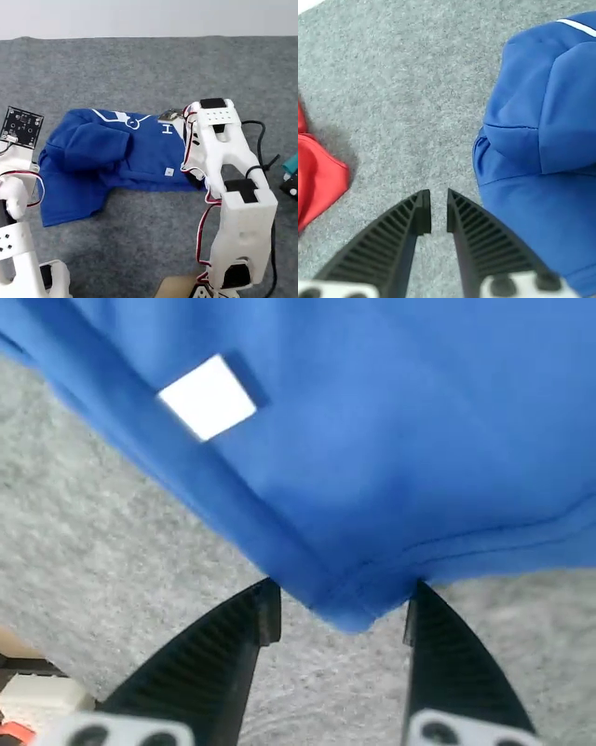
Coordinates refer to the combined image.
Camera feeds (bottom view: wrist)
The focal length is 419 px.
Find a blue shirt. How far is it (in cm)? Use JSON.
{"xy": [372, 437], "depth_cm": 10.2}
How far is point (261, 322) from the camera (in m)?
0.09
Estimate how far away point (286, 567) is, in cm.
13.0
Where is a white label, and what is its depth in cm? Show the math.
Position in the image: (206, 398)
Edge pixels: (188, 373), (226, 430)
Apparent span = √((226 − 188)² + (430 − 373)²) = 69 px
True span ≈ 1.6 cm
Distance from the camera = focal length × true span / apparent span = 419 × 1.6 / 69 = 9.7 cm
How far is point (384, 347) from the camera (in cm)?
8.9
